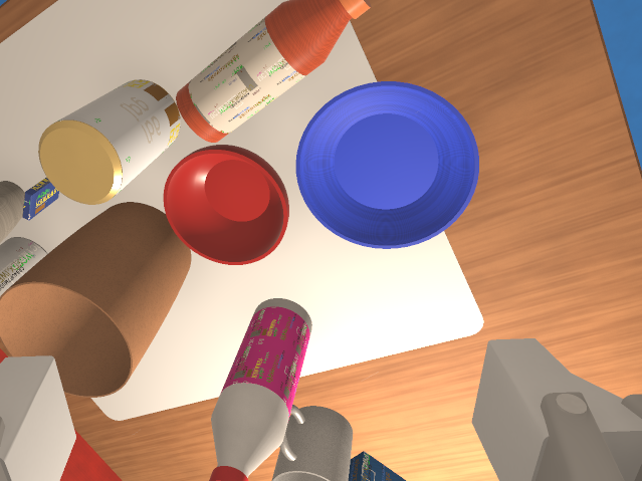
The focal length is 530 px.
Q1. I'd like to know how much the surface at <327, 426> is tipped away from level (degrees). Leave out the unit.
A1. 89

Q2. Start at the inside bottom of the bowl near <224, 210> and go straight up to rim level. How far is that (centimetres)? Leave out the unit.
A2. 4.0

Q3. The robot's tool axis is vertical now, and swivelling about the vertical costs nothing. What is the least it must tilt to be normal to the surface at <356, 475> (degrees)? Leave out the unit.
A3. 90

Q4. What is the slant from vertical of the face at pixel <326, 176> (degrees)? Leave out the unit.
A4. 58

